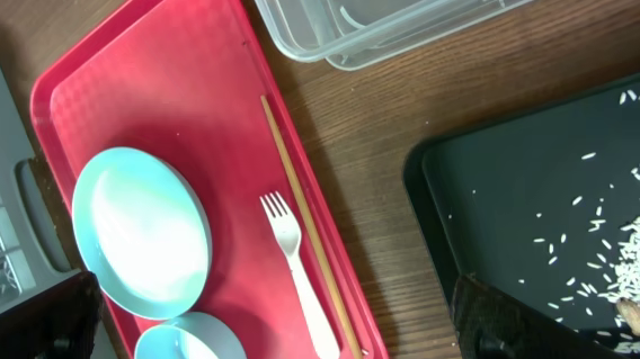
What's the remaining forward stroke to the black tray seen at (500,172)?
0.147 meters or so.

Which of the red tray seen at (156,88) and the white fork seen at (285,225) is closer to the fingertips?
My pick is the white fork.

Please report the left/right offset of the black tray seen at (500,172) from the gripper.
My estimate is 0.150 meters to the right.

